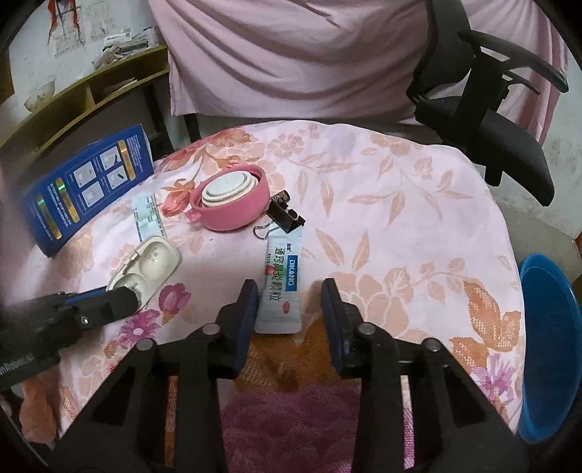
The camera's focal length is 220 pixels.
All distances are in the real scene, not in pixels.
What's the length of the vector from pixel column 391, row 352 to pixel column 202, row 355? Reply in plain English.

Just about 2.5 inches.

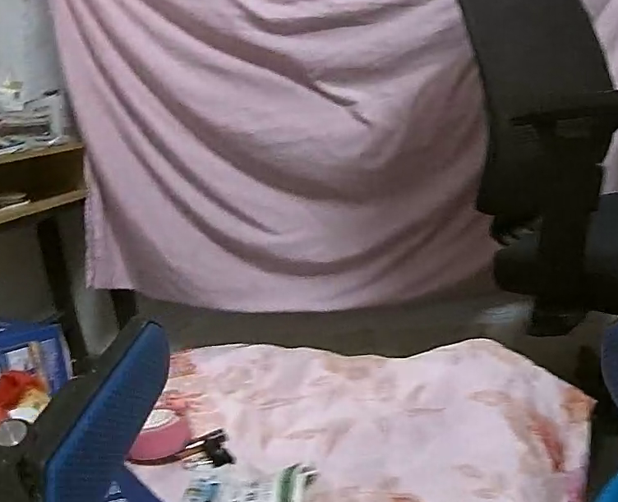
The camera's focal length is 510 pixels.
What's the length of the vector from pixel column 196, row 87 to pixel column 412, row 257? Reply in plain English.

Just about 25.2 inches.

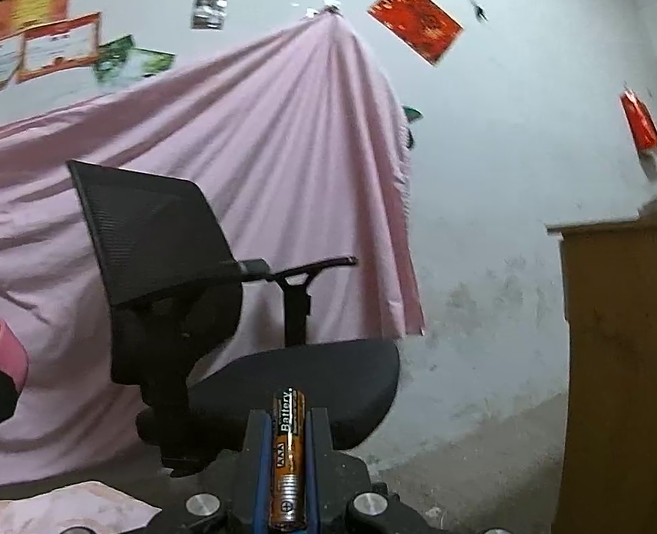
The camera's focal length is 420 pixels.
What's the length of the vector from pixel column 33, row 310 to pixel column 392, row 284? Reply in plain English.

Just about 38.2 inches.

